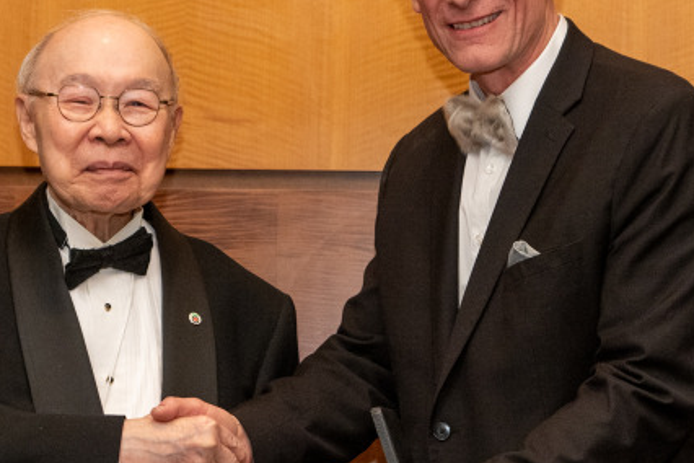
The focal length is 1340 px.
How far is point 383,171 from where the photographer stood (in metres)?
3.09

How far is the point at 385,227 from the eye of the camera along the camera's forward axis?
9.32 feet

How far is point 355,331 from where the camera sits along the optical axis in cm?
293

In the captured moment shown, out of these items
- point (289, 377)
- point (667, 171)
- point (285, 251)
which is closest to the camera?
point (667, 171)

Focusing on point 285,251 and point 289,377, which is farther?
point 285,251

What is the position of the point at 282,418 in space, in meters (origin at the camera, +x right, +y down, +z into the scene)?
(-0.13, 0.37, 2.66)

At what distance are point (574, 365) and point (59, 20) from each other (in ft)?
5.57

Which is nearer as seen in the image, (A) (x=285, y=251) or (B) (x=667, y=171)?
(B) (x=667, y=171)

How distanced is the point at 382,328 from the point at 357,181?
1.92 feet

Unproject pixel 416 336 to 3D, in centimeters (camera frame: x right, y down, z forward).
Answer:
(14, 21, 264)

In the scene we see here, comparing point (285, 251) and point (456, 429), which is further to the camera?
point (285, 251)

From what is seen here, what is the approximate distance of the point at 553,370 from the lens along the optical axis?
2421mm

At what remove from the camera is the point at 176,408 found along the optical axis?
8.03ft

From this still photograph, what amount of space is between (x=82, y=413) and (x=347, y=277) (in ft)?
3.29

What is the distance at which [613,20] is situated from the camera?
3.30m

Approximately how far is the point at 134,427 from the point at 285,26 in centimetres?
131

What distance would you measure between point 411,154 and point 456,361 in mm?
625

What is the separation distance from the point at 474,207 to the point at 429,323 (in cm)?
25

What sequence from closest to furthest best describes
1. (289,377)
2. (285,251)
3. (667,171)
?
1. (667,171)
2. (289,377)
3. (285,251)

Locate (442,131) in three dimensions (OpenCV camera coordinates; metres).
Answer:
(0.21, -0.22, 2.88)

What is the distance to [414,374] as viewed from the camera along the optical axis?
262 centimetres

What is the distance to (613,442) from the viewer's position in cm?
223

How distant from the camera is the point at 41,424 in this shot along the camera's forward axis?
2408 millimetres
